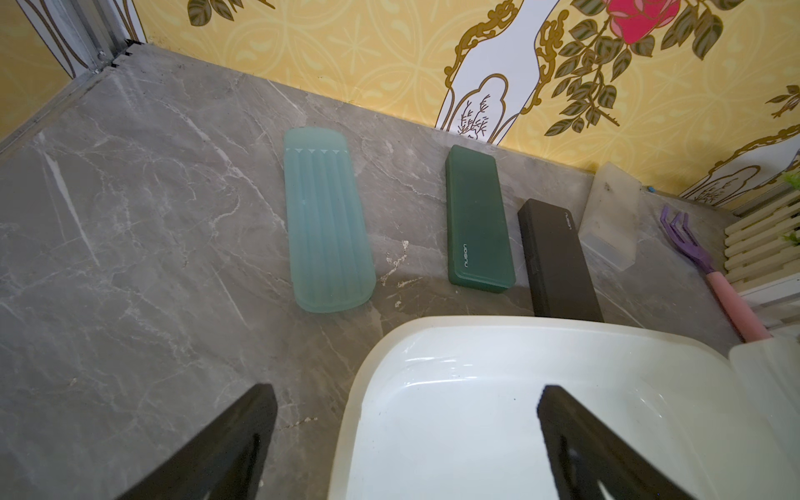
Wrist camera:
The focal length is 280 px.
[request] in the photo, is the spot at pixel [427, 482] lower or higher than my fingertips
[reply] In the photo, the spot at pixel [427, 482] appears lower than the fingertips.
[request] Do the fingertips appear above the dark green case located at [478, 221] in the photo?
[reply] No.
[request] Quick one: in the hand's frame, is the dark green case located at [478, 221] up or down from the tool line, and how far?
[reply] The gripper should go 4.1 centimetres down.
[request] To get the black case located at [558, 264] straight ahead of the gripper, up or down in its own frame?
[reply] In the gripper's frame, the vertical direction toward the black case located at [558, 264] is down.
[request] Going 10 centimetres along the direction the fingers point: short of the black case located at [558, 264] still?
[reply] Yes.
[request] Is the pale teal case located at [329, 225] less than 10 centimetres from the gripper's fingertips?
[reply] No.
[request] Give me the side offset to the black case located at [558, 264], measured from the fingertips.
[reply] It's 18.4 centimetres right.
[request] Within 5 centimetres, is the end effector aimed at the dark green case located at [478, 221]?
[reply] No.
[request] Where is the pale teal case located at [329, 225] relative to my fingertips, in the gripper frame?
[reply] Move the gripper 7.8 centimetres left, 3.1 centimetres down and 21.2 centimetres forward.
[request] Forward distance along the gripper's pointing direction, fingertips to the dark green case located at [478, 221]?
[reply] 24.6 centimetres from the fingertips.
